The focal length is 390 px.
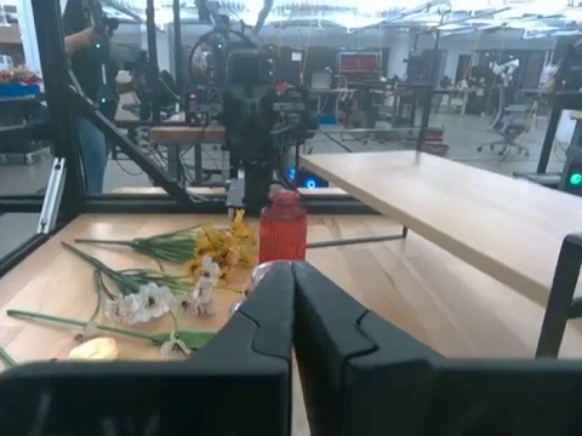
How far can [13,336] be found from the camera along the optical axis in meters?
0.38

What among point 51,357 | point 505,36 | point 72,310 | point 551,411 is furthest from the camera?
point 505,36

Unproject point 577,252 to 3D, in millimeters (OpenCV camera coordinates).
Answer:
(139, 17, 204)

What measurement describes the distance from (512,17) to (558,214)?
4.84 metres

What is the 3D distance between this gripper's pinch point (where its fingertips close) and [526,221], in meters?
0.29

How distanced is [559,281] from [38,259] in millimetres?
598

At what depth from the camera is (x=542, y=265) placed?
24.8cm

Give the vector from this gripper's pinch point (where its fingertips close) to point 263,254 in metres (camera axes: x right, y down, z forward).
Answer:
(-0.032, 0.024, 0.334)

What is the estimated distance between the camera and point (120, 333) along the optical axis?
1.288 feet

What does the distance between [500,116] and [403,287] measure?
180.43 inches

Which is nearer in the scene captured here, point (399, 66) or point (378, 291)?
point (378, 291)

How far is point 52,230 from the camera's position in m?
0.64

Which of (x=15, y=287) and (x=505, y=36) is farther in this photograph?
(x=505, y=36)

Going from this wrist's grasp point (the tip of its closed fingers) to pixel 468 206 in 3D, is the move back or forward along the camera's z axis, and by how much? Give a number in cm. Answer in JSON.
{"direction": "forward", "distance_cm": 24.8}

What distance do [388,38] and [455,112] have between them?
1.23 m

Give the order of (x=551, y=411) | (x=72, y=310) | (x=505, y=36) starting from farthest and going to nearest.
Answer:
1. (x=505, y=36)
2. (x=72, y=310)
3. (x=551, y=411)

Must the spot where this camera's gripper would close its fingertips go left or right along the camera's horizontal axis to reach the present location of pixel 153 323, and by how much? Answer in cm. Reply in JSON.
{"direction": "left", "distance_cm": 14.8}

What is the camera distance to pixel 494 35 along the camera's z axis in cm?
436.9

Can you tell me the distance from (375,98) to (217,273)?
4262 mm

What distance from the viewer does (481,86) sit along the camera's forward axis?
4.54m

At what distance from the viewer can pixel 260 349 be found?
6.1cm

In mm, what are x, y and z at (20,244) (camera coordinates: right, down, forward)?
(-419, 40, 573)

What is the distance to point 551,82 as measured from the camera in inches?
148.67

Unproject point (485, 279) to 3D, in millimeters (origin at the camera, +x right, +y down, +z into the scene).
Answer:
(258, 82, 551)

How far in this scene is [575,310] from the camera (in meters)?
0.21

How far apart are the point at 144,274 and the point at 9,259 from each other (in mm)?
228

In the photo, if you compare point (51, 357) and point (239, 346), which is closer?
point (239, 346)
